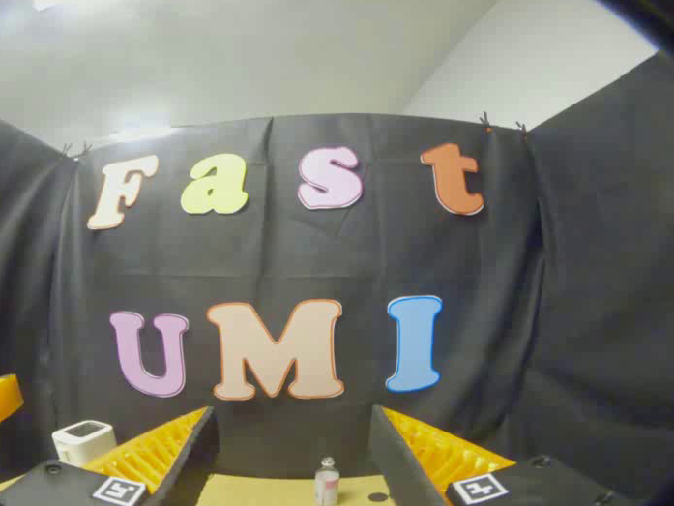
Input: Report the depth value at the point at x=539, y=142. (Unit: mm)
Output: 937 millimeters, roughly.
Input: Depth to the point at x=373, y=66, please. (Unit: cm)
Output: Close to 169.4 centimeters.
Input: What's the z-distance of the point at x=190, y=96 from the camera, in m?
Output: About 1.595 meters.
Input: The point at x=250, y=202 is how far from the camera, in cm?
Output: About 84.6 centimeters.
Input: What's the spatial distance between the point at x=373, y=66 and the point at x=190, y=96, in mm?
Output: My estimate is 1188 millimeters.
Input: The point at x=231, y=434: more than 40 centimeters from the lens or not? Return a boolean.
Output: True
